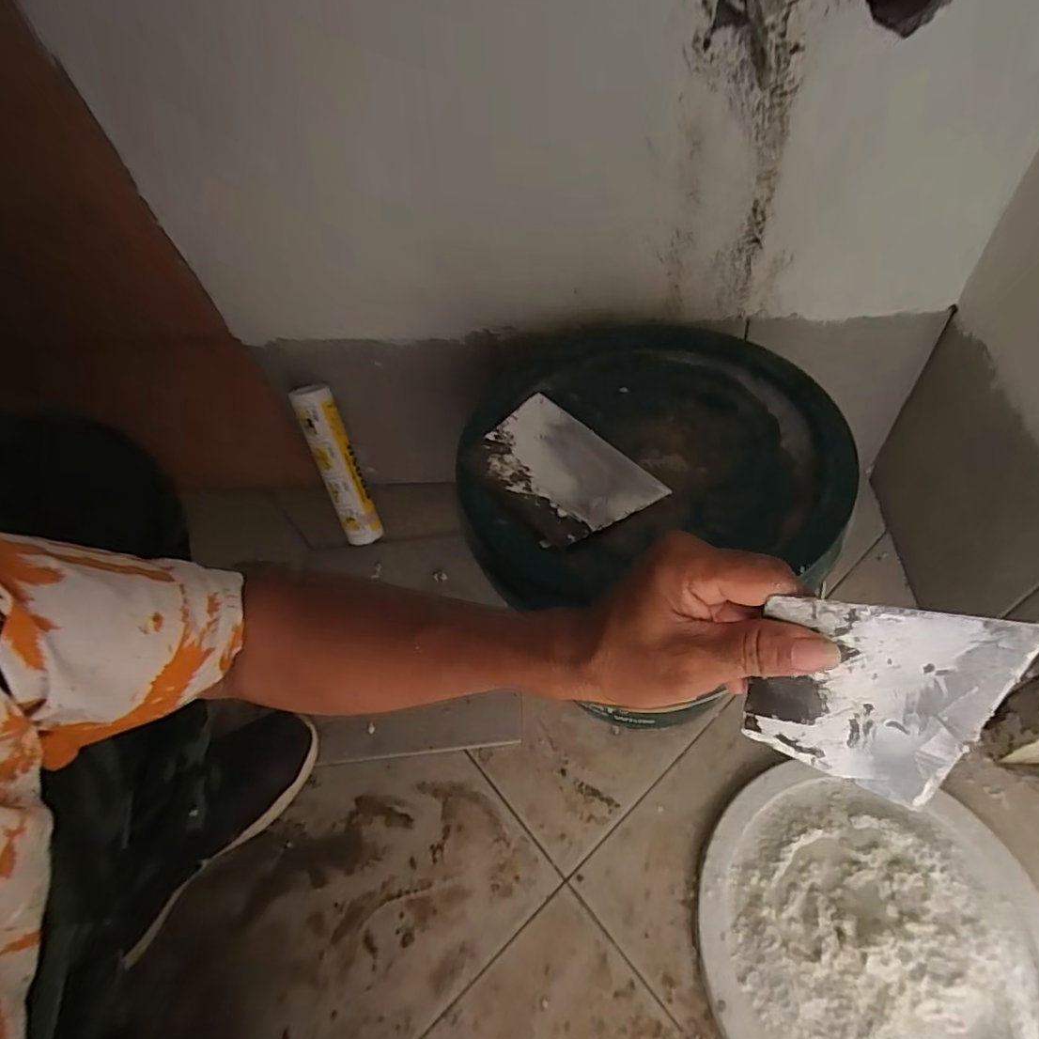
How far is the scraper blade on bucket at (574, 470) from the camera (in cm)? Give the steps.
Opposite edges: (523, 401), (622, 521)
Actual size ≈ 11.9 cm
Size in the image = √((622 − 523)² + (521 − 401)²) = 156 px
Focal length ≈ 550 px
Depth = focal length × actual size ÷ size in the image = 550 × 11.9 ÷ 156 = 42.0 cm
